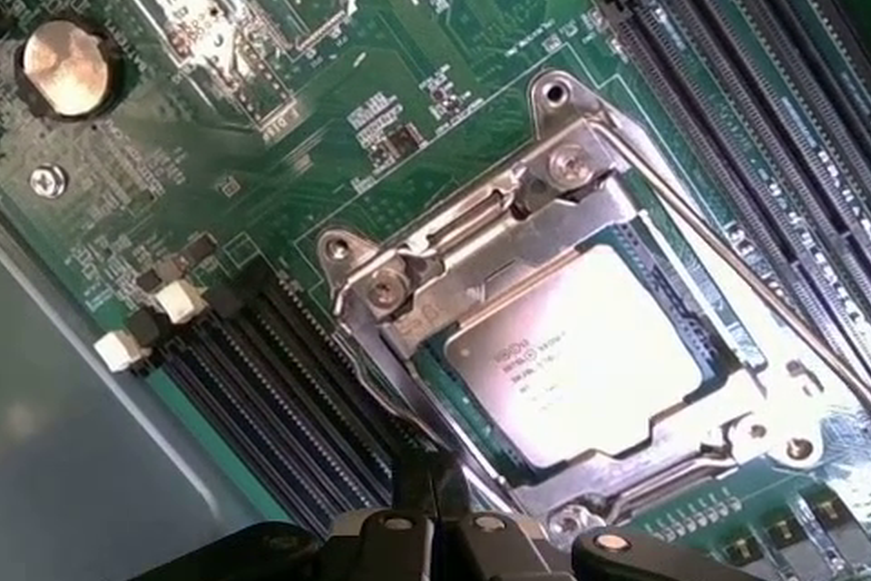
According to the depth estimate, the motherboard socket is fifteen centimetres from the camera.
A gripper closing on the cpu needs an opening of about four centimetres.
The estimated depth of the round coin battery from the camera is fifteen centimetres.
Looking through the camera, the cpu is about fifteen centimetres away.
